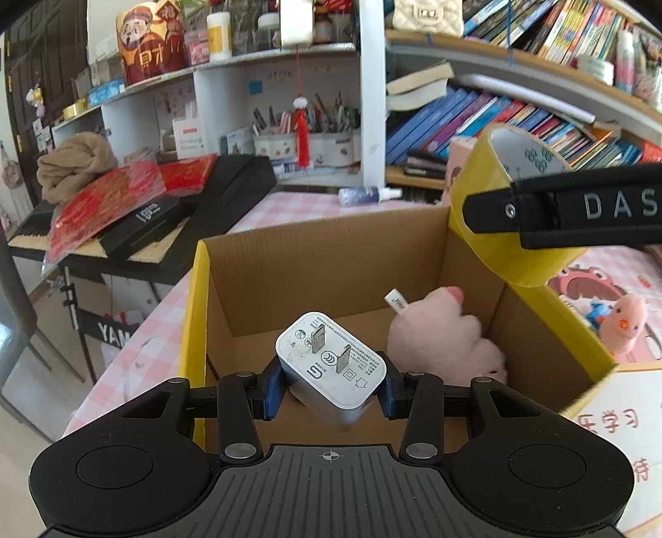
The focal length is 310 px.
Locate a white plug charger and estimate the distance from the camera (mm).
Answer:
(331, 366), 112 mm

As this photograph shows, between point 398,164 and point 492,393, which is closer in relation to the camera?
point 492,393

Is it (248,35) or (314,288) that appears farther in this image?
(248,35)

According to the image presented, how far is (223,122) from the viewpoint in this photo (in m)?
0.675

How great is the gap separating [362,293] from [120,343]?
36.10 inches

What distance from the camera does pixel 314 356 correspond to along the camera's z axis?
0.115m

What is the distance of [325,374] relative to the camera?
0.110 m

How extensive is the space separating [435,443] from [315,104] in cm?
78.8

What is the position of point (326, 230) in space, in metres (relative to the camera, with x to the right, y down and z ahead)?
(-0.006, -0.046, 0.257)

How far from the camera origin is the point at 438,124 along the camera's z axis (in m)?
0.526

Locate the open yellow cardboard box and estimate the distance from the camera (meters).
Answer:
(323,265), 0.273 meters

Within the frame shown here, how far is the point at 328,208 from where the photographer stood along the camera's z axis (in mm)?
534

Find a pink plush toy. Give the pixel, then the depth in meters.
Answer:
[447,335], 0.212 meters

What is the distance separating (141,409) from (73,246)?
2.005 feet

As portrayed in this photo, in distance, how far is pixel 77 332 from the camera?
2.950 feet

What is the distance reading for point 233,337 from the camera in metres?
0.295

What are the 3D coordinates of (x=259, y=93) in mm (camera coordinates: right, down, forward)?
(-212, -550, 745)

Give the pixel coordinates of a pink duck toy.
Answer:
[625,327]

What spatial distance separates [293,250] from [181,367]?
0.148 metres

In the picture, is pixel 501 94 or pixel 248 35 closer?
pixel 501 94

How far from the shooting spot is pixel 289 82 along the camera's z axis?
71.2 cm
